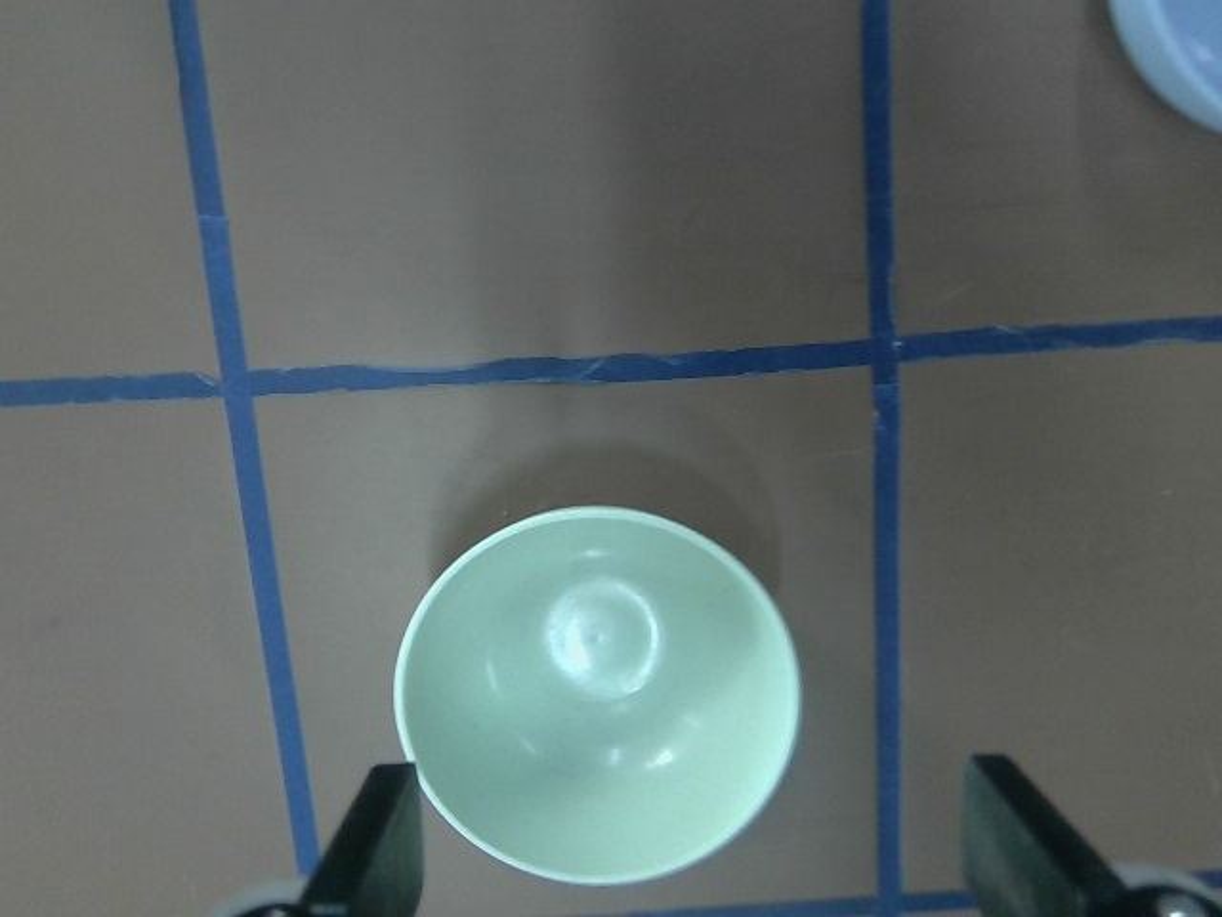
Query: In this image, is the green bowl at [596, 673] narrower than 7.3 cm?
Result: no
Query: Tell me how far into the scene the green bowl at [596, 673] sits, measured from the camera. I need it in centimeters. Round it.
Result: 34 cm
